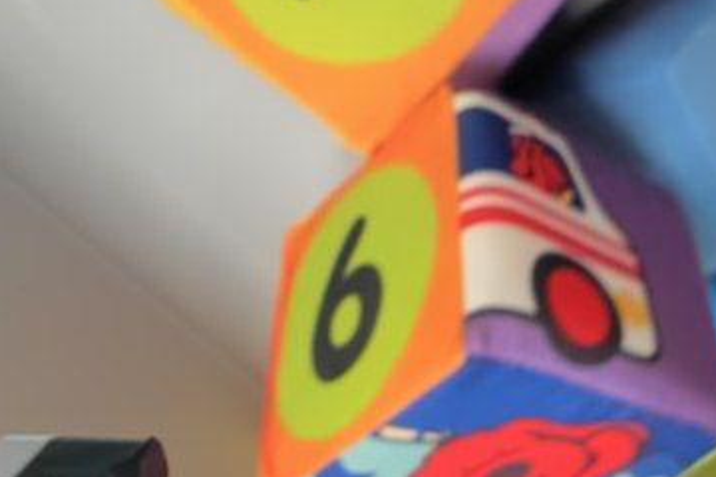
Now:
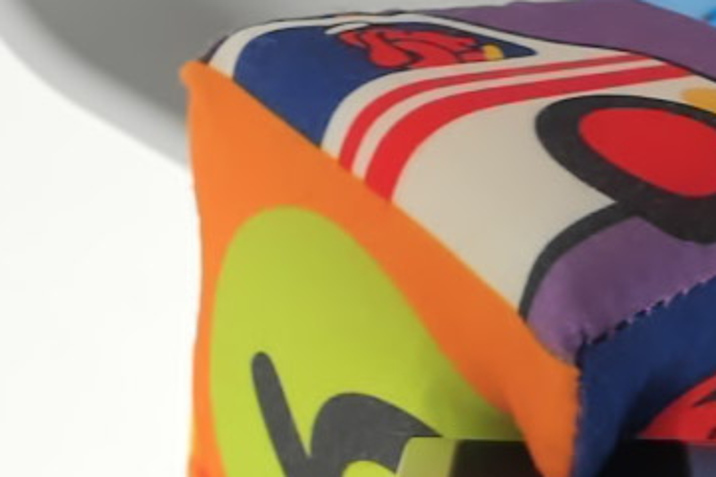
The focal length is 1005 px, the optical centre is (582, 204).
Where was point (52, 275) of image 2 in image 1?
out of view
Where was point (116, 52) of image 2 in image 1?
out of view
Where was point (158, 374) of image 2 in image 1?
out of view
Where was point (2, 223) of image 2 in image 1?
out of view
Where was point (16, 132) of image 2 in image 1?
out of view
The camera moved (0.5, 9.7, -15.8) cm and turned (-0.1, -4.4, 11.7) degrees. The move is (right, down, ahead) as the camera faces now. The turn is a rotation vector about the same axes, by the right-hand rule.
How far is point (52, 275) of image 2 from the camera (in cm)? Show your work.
Match in image 1: out of view, so can't triangulate
Estimated depth ≈ 54.5 cm
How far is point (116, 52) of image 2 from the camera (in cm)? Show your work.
Match in image 1: out of view, so can't triangulate
Estimated depth ≈ 41.5 cm
